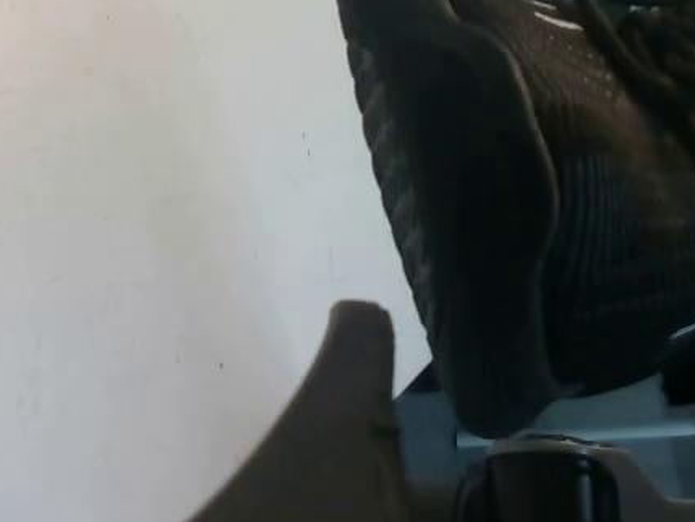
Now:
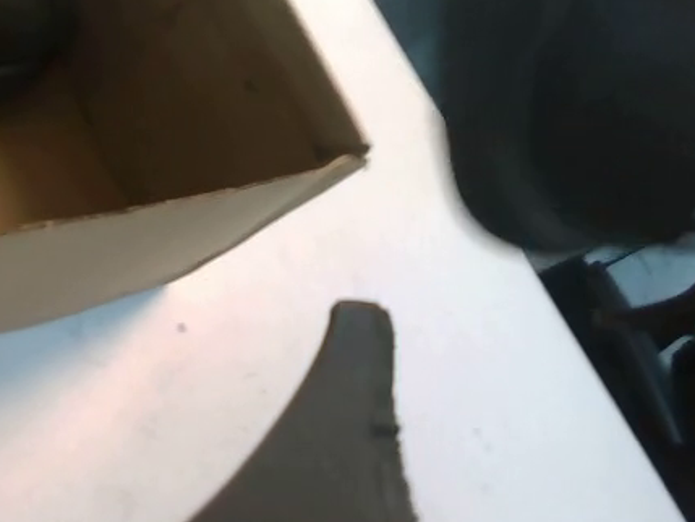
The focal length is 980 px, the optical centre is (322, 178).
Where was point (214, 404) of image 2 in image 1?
[58, 7]
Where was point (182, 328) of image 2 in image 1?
out of view
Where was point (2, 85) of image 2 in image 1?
out of view
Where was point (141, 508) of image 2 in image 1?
out of view
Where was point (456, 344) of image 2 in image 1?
[306, 53]
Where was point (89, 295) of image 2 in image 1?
out of view
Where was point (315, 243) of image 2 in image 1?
out of view
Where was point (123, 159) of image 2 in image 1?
out of view
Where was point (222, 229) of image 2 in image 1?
out of view
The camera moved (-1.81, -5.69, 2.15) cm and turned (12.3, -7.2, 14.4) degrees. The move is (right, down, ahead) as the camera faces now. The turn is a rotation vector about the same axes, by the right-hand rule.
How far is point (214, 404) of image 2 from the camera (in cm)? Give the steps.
Same point in image 1: (58, 7)
Lens distortion: small
Without the rotation = (58, 7) rotated by (-12.3, 7.2, -14.4) degrees = (180, 272)
Shift in y = 272 - 404 = -132 px
Pixels from centre = 272 - 178 = 94 px
Depth = (focal length × move down - pixels from centre × move ahead) / shift = (980 × (-5.69) - 94 × 2.15) / (-132) = (-5576.2 - 202.1) / (-132) = -5778.3 / (-132) = 43.8 cm
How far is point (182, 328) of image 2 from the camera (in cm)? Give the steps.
Same point in image 1: out of view, so can't triangulate
Depth by eye ≈ 45.4 cm
